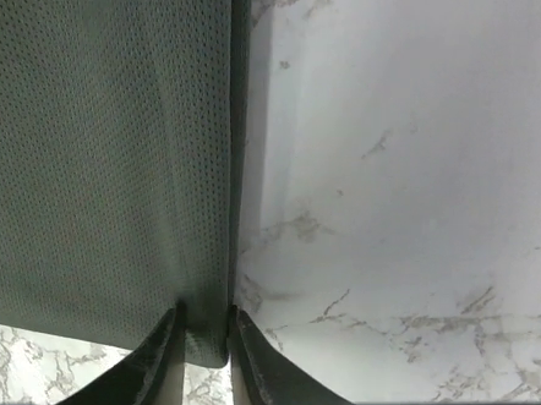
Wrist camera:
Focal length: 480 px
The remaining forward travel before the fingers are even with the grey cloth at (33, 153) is 1.2 in.
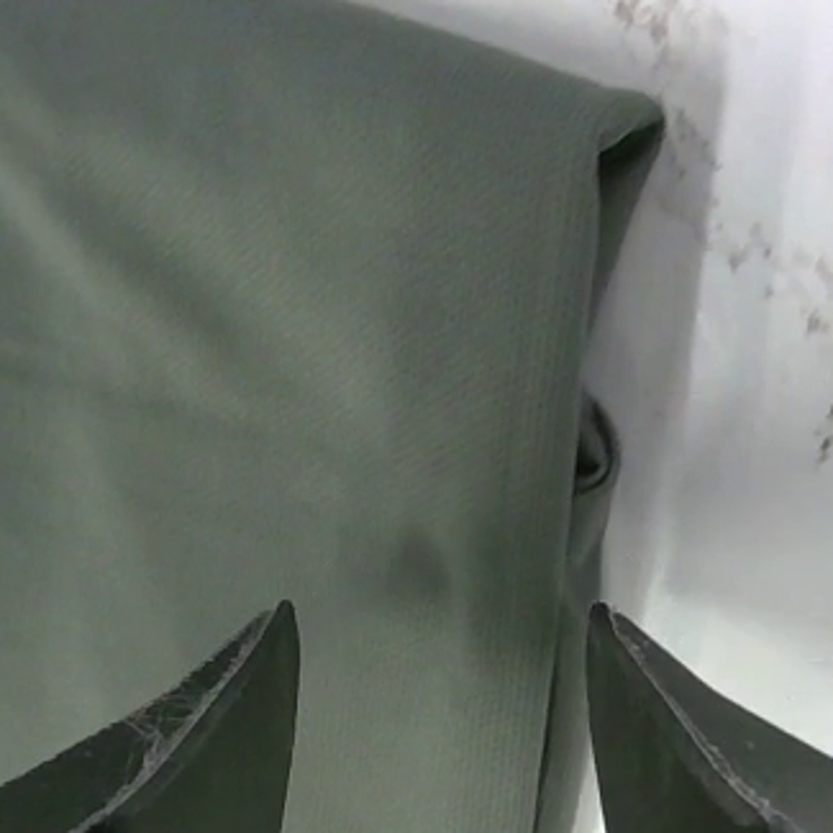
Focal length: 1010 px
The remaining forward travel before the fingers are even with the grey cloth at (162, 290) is 2.4 in.
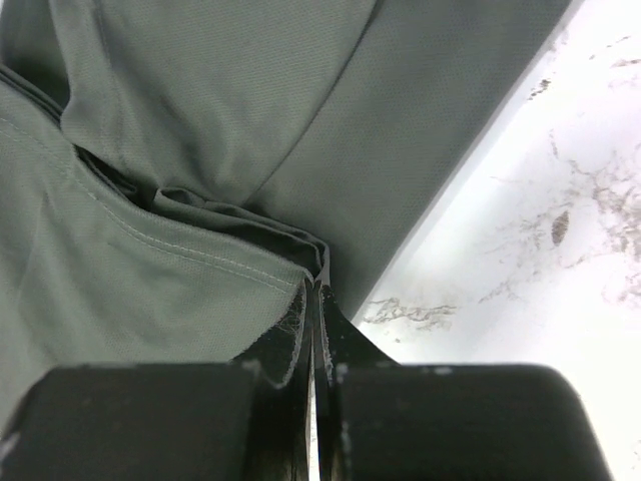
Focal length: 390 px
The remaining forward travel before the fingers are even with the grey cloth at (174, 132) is 2.4 in.
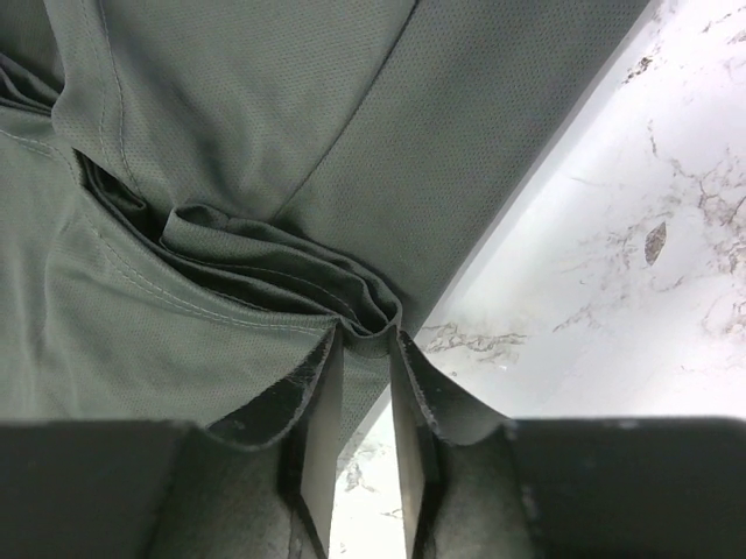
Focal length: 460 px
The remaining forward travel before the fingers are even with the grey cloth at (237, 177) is 2.0 in.
